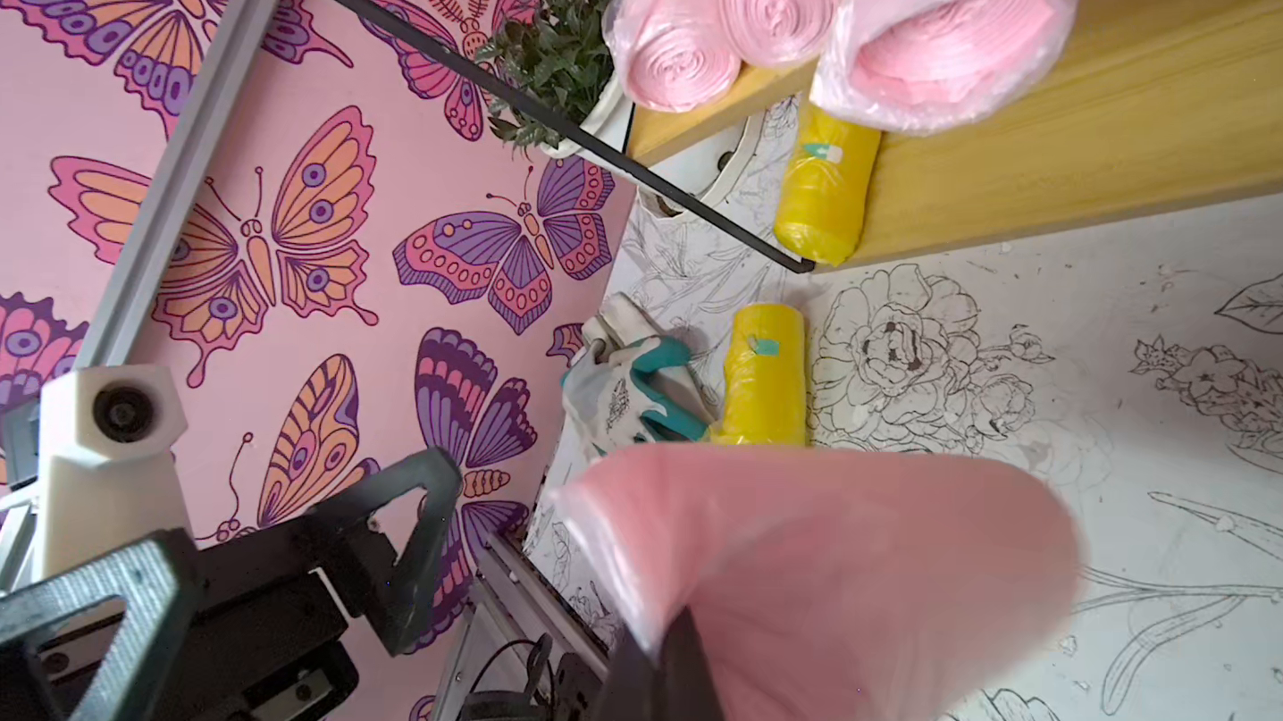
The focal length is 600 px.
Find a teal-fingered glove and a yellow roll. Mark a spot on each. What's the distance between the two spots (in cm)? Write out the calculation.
Teal-fingered glove: at (619, 411), depth ≈ 52.3 cm
Yellow roll: at (822, 210), depth ≈ 37.5 cm
Difference across the image ≈ 19.6 cm
Depth difference = 52.3 − 37.5 = 14.8 cm
Straight-line distance = √(difference across the image² + depth difference²) = √(19.6² + 14.8²) = 24.6 cm
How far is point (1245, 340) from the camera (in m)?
0.243
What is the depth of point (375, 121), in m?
0.597
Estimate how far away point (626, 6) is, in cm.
26.2
